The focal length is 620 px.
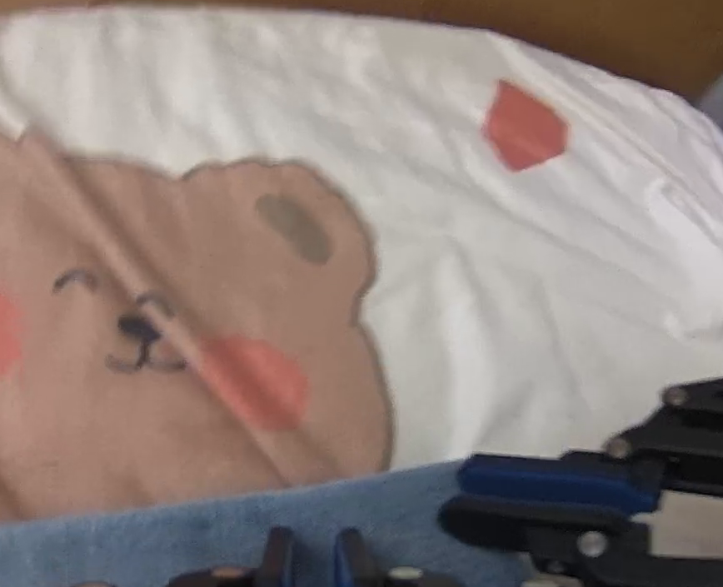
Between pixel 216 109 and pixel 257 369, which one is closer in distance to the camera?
pixel 257 369

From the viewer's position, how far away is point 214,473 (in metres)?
0.168

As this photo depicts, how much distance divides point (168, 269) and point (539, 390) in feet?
0.458

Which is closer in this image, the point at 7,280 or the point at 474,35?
the point at 7,280

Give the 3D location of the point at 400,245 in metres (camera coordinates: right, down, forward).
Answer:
(0.015, -0.019, 0.241)

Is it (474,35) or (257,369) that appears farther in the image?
(474,35)

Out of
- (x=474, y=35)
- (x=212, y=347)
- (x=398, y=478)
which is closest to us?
(x=398, y=478)

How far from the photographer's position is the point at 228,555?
13.8 centimetres

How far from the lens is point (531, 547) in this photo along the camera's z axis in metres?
0.142

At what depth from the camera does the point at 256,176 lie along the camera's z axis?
0.241 meters

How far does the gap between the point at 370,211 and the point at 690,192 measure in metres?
0.215

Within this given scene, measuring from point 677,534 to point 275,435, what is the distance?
0.522 feet

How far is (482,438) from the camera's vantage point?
20.1 centimetres

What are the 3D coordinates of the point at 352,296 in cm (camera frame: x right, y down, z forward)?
(-0.3, 0.1, 21.9)

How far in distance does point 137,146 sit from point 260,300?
3.53 inches

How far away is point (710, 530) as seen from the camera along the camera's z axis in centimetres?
20.6

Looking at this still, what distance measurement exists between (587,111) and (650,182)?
0.193 feet

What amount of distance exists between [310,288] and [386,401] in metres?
0.049

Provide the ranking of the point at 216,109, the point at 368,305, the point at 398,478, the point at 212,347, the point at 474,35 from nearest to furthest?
the point at 398,478 → the point at 212,347 → the point at 368,305 → the point at 216,109 → the point at 474,35

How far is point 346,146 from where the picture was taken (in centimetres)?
26.8

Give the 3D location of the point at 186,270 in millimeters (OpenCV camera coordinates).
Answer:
(-59, -9, 204)

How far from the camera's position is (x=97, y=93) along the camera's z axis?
0.248 m

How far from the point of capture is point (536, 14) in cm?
37.7
